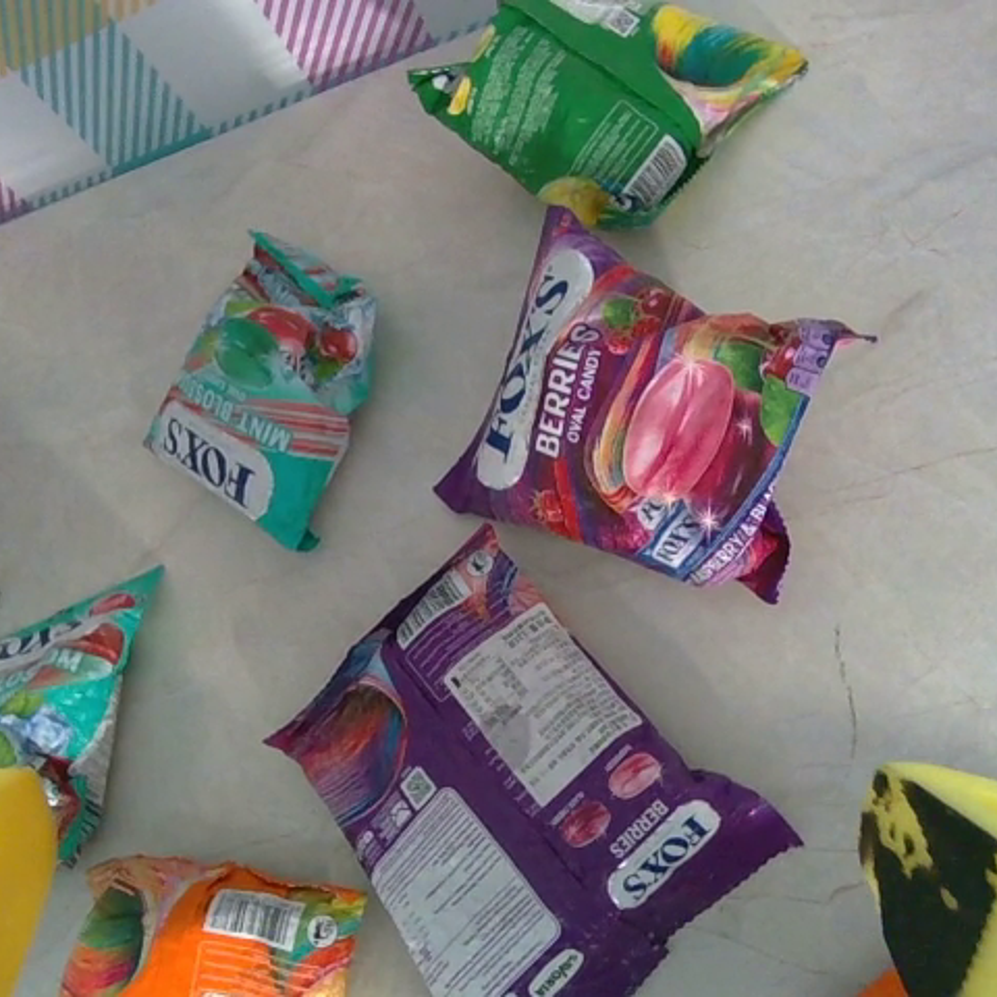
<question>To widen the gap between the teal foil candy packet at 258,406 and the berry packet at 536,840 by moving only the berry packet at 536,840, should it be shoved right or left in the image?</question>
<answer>right</answer>
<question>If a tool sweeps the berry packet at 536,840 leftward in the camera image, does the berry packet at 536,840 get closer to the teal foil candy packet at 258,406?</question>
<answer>yes</answer>
